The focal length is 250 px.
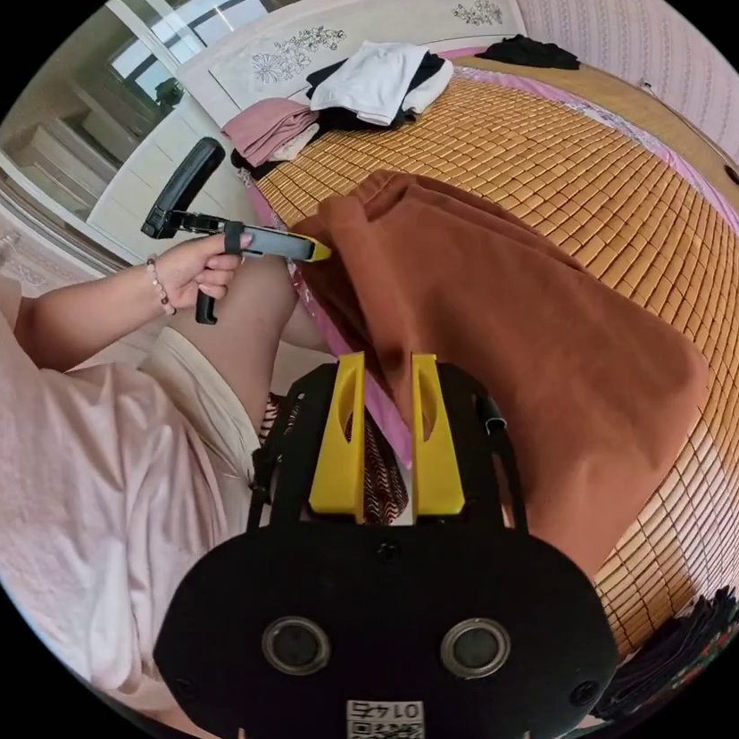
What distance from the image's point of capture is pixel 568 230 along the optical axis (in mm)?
268

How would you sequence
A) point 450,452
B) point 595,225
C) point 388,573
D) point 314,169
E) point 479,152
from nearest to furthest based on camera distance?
point 388,573
point 450,452
point 595,225
point 479,152
point 314,169

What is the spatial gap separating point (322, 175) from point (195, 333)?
460 mm

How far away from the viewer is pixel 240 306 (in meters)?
0.383

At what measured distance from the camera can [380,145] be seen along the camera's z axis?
0.452 metres

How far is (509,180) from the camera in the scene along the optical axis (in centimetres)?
32.3

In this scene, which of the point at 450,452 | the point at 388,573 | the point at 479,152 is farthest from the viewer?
the point at 479,152

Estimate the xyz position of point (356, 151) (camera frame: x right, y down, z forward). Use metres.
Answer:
(-0.044, -0.531, 0.475)

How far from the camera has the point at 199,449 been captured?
0.240 meters

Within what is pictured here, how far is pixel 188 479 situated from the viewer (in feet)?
0.691

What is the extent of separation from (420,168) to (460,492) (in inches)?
21.27

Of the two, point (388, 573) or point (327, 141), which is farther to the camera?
point (327, 141)

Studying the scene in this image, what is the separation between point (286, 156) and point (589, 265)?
82.0 centimetres

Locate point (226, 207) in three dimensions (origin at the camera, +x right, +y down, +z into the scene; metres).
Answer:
(-0.869, -0.934, 1.166)

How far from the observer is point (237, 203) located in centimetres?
118.5

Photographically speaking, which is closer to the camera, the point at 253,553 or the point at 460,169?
the point at 253,553

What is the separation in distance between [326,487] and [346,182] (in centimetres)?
57.5

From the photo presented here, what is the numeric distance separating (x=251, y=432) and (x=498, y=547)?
13.91 inches

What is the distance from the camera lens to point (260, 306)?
40.7 centimetres

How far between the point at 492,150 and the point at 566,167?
15.7cm

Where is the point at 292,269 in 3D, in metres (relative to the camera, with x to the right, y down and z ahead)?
(-0.157, -0.197, 0.468)

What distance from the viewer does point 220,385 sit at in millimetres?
317
